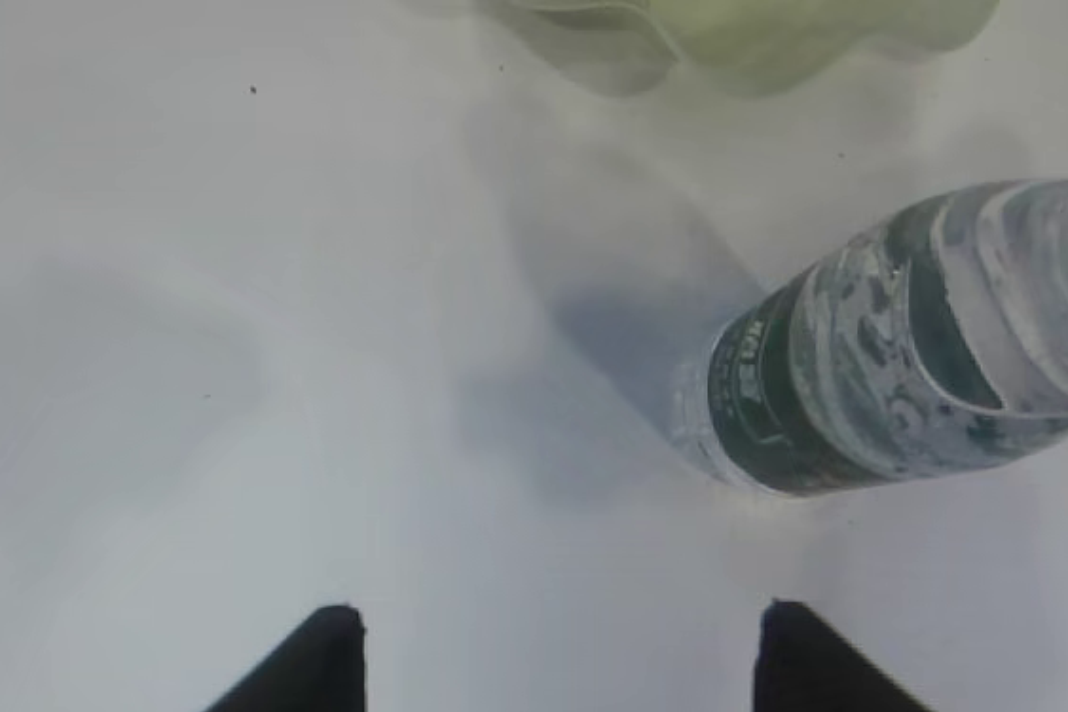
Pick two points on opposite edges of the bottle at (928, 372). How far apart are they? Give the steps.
True span: about 5.5 cm
Endpoints: (897, 216), (949, 472)
Span in pixels = sqrt((949 - 897)^2 + (472 - 216)^2) = 261 px
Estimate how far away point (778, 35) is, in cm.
32.1
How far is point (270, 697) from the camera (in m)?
0.093
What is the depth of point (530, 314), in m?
0.295
